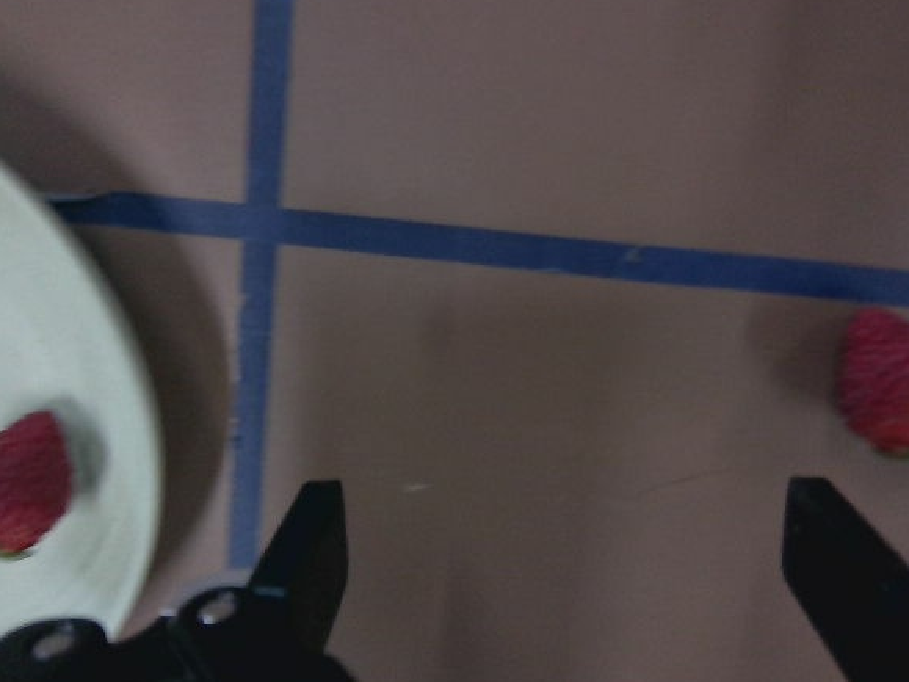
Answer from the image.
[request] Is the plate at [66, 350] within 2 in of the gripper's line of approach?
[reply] no
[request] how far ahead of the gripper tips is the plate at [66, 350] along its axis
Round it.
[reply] 4 cm
